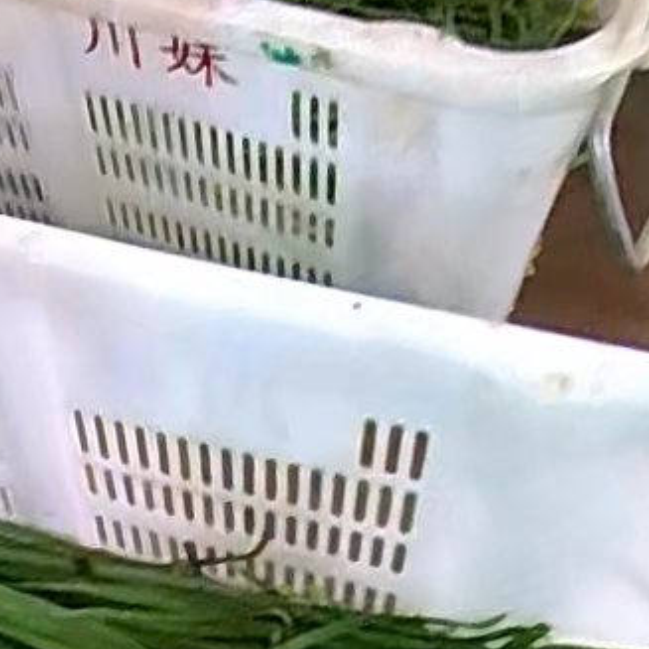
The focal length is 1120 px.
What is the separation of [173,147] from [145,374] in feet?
0.862

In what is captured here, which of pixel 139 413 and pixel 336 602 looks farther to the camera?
pixel 336 602

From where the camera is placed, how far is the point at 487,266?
70.0 centimetres

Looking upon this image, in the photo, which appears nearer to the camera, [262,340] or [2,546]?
[262,340]

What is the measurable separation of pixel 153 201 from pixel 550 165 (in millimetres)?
283

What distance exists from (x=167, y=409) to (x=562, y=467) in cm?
17.5

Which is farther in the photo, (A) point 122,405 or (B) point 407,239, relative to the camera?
(B) point 407,239

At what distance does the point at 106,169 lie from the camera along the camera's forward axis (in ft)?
2.536

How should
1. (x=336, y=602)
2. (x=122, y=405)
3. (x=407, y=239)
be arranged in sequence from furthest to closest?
(x=407, y=239) > (x=336, y=602) > (x=122, y=405)

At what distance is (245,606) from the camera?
62.7 centimetres

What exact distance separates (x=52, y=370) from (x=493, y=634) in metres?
0.257

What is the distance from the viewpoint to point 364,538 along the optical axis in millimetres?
579

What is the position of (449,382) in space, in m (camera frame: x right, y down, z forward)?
(0.048, 0.023, 0.465)

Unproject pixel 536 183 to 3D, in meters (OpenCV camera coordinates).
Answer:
(0.112, -0.077, 0.635)

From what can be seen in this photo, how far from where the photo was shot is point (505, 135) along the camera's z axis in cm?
59.3

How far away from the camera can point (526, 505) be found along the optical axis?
51.0cm

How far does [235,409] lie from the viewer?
1.682ft

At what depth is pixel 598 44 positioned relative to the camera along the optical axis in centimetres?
56.9

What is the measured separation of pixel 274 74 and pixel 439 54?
9.6 cm

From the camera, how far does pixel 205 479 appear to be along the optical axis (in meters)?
0.570

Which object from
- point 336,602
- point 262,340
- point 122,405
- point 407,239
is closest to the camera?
point 262,340

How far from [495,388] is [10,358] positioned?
0.750ft

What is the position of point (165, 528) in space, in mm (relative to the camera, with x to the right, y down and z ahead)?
(-88, 113, 617)
